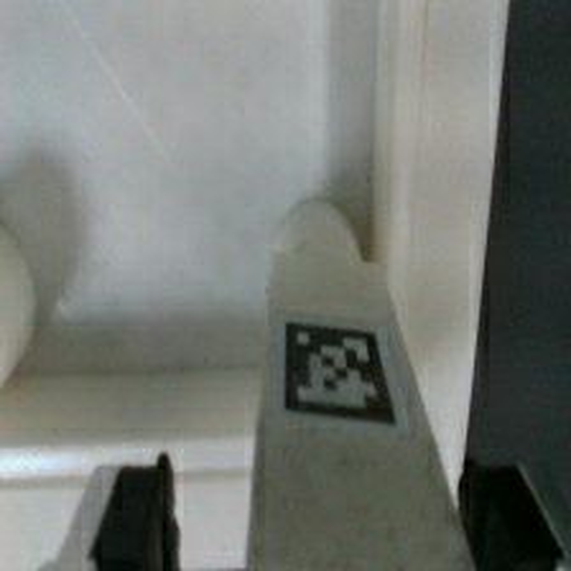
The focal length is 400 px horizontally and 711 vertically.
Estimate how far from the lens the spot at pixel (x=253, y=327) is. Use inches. Approximately 6 inches
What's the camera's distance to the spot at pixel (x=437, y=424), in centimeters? Approximately 13 centimeters
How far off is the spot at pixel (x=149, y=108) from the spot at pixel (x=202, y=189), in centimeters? Approximately 2 centimeters
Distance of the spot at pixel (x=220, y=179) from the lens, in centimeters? Approximately 14 centimeters
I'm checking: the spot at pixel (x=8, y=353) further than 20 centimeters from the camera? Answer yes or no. No
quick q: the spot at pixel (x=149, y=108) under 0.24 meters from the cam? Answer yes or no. Yes
